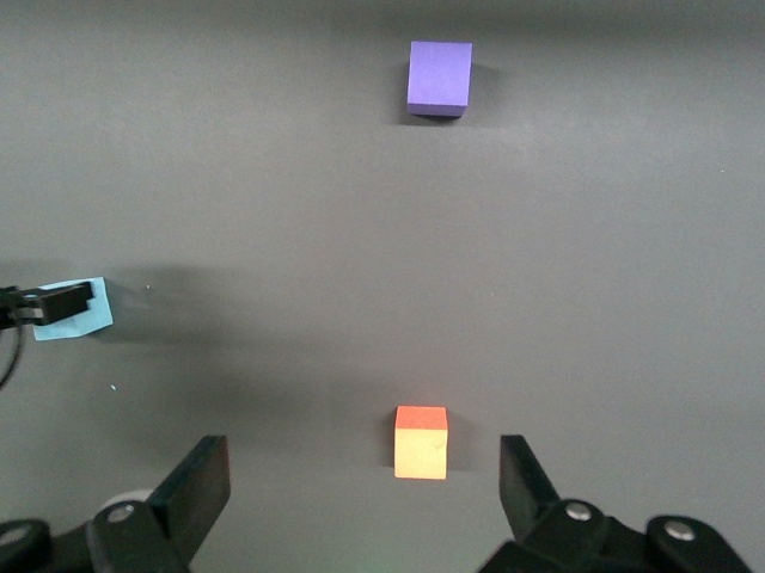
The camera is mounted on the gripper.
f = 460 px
Would turning the camera left reduce the error in centring the blue block at pixel [98, 313]?

Yes

A caption banner slides in from one edge of the photo. From which edge, bottom or top, must it come to cover the blue block at pixel [98, 313] before the purple block at pixel [438, 78]?

Bottom

Moving a pointer rightward across the image, is the orange block at pixel [422, 442] reached after the blue block at pixel [98, 313]?

Yes

